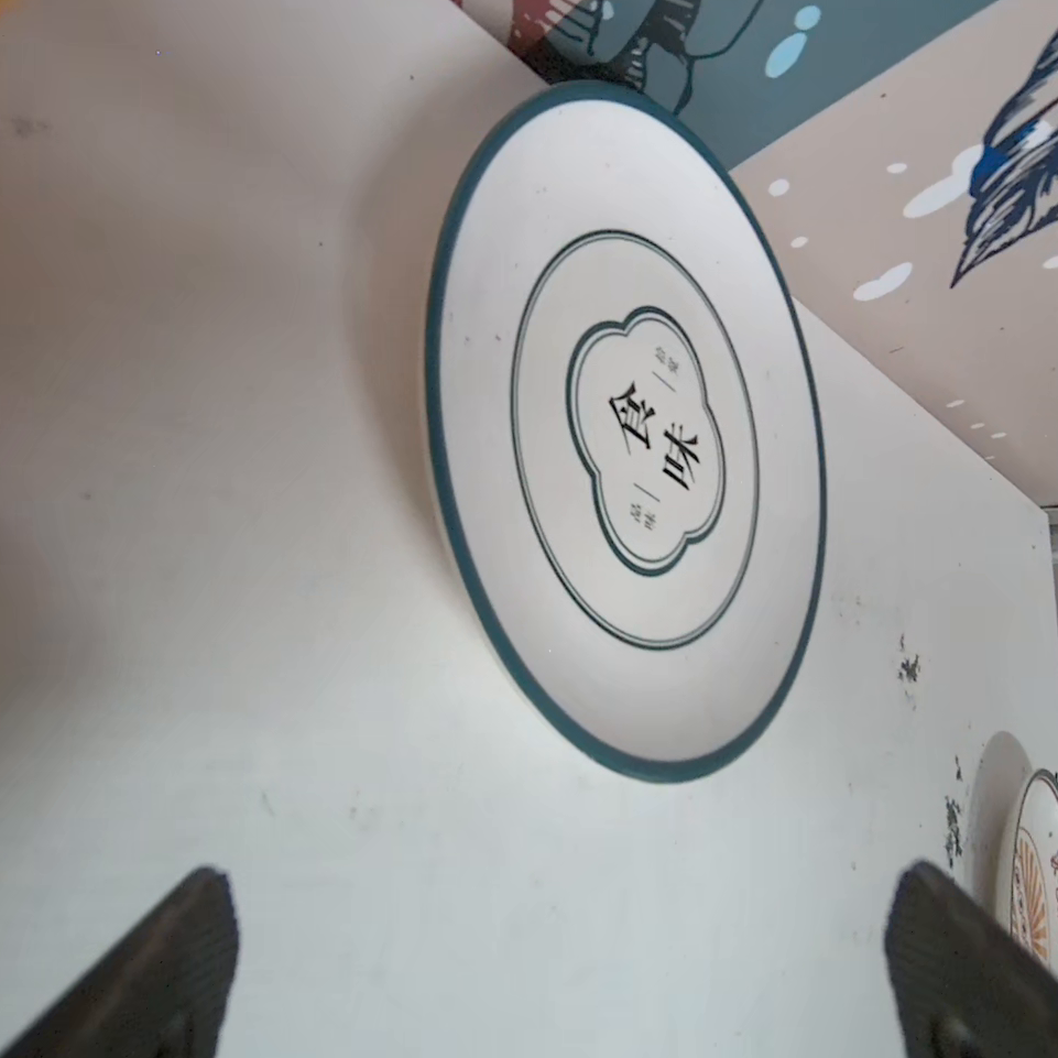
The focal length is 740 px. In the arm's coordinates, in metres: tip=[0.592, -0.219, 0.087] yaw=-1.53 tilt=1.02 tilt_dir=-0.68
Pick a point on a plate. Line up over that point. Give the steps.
Plate: at (617, 370)
Spot straight below the gripper: (294, 832)
Offset right in the image ≈ 0.089 m
Offset up in the image ≈ 0.106 m
Image right, in the arm's axes = (cos(yaw), sin(yaw)) = (cos(-1.53), sin(-1.53)) = (0.041, -0.999)
Image up, in the arm's axes = (-sin(yaw), cos(yaw)) = (0.999, 0.041)
Move = offset right × image right + offset up × image up = 0.089 × (0.041, -0.999) + 0.106 × (0.999, 0.041) = (0.110, -0.085) m
Target = tip + move = (0.592, -0.219) + (0.110, -0.085) = (0.702, -0.304) m
Distance to move = √(0.110² + (-0.085)²) = 0.139 m
Lined up to begin with (within 0.02 m)? 0.139 ≥ 0.02, so no
